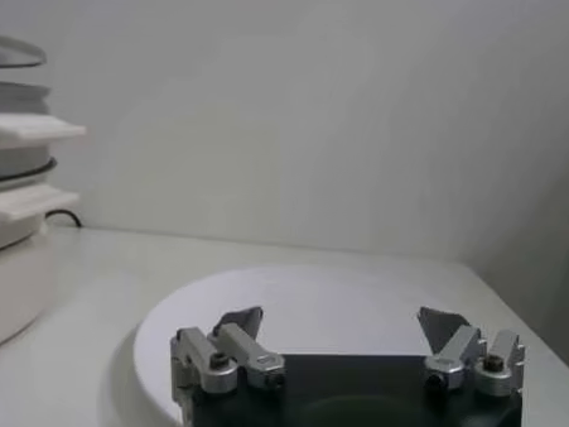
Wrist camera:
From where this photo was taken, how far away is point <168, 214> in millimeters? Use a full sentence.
The estimated depth of point <168, 214> from the camera is 695 mm.

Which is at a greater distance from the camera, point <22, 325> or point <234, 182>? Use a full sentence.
As for point <22, 325> and point <234, 182>, the farther away is point <234, 182>.

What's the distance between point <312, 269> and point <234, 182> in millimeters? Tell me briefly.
Straight-line distance, point <312, 269> to point <234, 182>: 220 mm.

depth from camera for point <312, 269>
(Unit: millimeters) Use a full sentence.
Point <312, 269> is at a depth of 535 mm.

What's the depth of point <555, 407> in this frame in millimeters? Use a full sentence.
Measured from the camera, point <555, 407> is 339 mm away.

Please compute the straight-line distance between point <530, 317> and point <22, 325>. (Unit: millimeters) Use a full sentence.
As the crow flies, point <530, 317> to point <22, 325> is 776 mm.

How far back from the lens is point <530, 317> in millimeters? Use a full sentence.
The depth of point <530, 317> is 726 mm.

